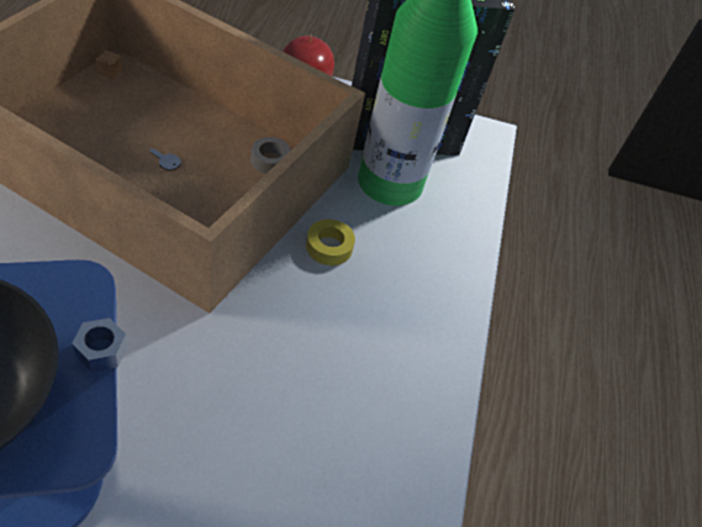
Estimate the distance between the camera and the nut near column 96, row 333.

roughly 516 mm

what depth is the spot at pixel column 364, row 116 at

roughly 954 mm

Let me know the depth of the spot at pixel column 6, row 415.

roughly 468 mm

